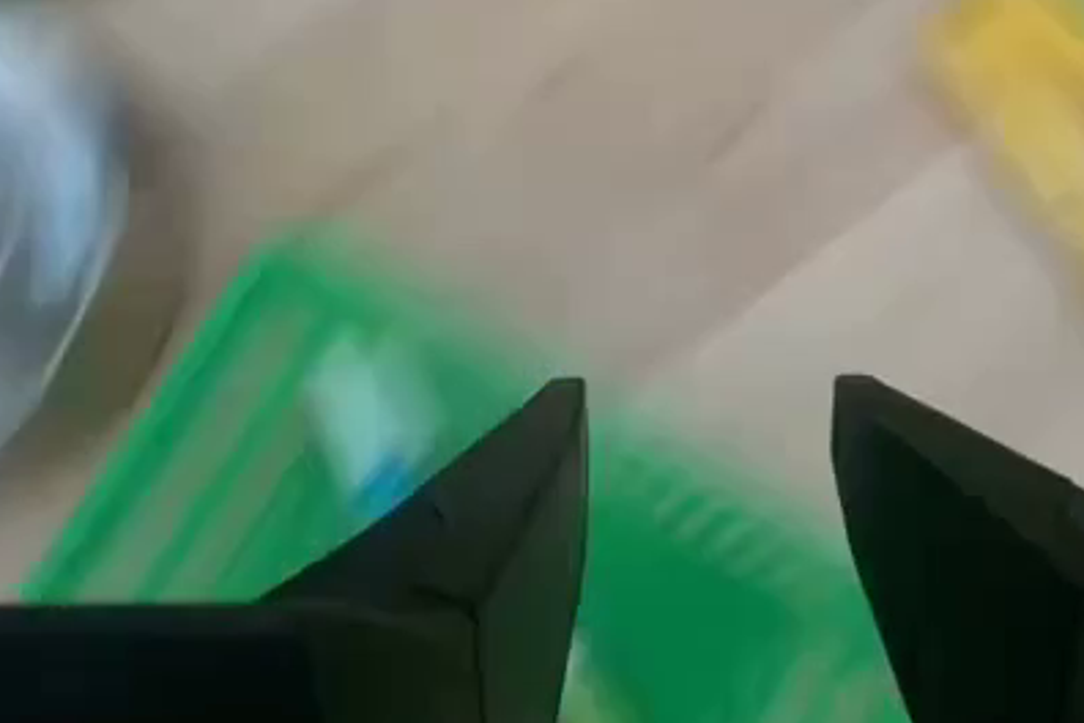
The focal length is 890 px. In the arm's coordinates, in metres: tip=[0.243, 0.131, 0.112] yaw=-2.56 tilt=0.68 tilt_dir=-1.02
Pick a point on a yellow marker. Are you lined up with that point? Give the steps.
Yellow marker: at (1003, 61)
Going straight down, the gripper lands at: (649, 484)
Gap right in the image ≈ 0.099 m
Gap up in the image ≈ 0.113 m
Image right, in the arm's axes = (cos(yaw), sin(yaw)) = (cos(-2.56), sin(-2.56)) = (-0.836, -0.549)
Image up, in the arm's axes = (-sin(yaw), cos(yaw)) = (0.549, -0.836)
Move = gap right × image right + gap up × image up = 0.099 × (-0.836, -0.549) + 0.113 × (0.549, -0.836) = (-0.021, -0.149) m
Goal = tip + move = (0.243, 0.131) + (-0.021, -0.149) = (0.222, -0.018) m
Distance to move = √((-0.021)² + (-0.149)²) = 0.150 m
Lined up (within 0.02 m)? 0.150 ≥ 0.02, so no
